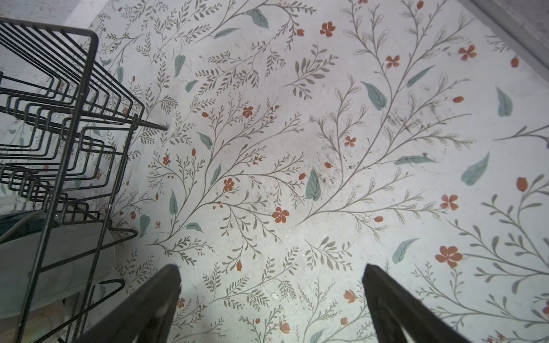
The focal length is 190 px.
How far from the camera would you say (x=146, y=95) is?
0.30m

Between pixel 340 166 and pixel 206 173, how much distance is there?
6.73 inches

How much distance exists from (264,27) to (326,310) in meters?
0.32

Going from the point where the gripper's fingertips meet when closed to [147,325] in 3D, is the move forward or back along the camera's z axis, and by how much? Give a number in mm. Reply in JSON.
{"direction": "back", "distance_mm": 17}

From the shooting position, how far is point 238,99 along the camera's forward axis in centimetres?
25.1

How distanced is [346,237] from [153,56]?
363 mm

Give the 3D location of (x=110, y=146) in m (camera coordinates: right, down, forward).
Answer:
(-0.261, -0.032, 0.309)

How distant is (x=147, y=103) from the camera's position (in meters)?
0.30

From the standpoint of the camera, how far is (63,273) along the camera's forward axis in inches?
8.52

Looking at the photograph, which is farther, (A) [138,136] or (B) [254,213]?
(A) [138,136]

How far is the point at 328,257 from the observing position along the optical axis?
0.682 feet

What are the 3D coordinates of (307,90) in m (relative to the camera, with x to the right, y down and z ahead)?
(0.041, -0.085, 0.226)

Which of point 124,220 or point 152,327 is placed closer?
point 152,327

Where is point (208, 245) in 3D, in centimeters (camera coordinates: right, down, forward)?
(-8.4, 9.5, 25.1)

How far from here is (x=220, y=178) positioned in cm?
25.2

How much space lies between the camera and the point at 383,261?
19.3cm

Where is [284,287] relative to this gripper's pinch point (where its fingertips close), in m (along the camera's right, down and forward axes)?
(0.013, 0.077, 0.125)

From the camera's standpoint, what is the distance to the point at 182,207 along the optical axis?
26.6 cm

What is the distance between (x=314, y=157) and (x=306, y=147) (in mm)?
14

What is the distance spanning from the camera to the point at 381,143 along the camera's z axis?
0.20 meters

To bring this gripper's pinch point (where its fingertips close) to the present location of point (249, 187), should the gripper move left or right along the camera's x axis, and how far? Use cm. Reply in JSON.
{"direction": "left", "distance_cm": 2.9}

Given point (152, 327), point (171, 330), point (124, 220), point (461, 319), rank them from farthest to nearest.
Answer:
point (124, 220)
point (171, 330)
point (461, 319)
point (152, 327)

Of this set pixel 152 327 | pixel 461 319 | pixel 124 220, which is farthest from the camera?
pixel 124 220

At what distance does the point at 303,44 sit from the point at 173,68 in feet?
0.63

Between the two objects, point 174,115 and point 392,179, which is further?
point 174,115

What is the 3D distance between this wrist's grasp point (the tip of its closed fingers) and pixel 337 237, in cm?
13.3

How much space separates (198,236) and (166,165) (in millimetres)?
107
